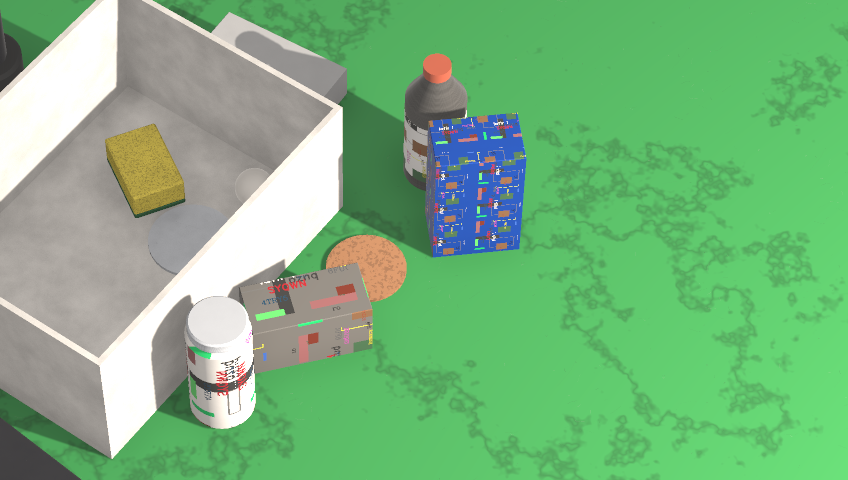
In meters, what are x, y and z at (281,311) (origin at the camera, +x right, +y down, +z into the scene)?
(-0.146, 0.073, 2.872)

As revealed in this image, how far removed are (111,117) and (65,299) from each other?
25.1cm

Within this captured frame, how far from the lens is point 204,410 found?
2845 mm

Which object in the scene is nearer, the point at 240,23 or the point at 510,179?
the point at 510,179

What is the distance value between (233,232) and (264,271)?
0.422ft

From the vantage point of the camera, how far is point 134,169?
9.908 ft

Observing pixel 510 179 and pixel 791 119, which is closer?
pixel 510 179

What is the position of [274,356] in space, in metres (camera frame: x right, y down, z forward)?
(-0.155, 0.121, 2.896)

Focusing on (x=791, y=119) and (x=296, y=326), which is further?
(x=791, y=119)

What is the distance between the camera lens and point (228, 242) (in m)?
2.830

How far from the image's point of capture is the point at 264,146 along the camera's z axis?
119.93 inches

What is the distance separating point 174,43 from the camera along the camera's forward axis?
3.012m

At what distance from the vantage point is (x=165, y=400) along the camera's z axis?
9.485 feet

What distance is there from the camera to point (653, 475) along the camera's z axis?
2.849 m

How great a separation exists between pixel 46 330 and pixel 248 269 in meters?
0.262

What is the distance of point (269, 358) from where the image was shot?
289.7cm

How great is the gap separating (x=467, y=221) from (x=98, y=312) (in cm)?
40.2

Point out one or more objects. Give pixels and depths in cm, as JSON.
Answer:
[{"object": "box", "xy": [308, 317], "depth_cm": 286.9}, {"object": "sponge", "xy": [145, 170], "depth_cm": 302.0}]
